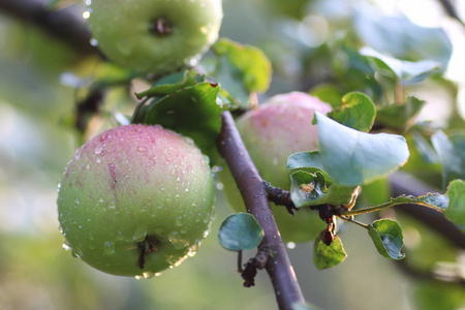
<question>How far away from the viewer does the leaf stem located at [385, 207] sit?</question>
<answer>Approx. 340 mm</answer>
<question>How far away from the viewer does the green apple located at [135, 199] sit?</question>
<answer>Approx. 344 mm</answer>
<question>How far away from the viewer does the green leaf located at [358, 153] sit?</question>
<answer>Approx. 307 mm</answer>
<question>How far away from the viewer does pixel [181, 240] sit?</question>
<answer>Approx. 364 mm</answer>
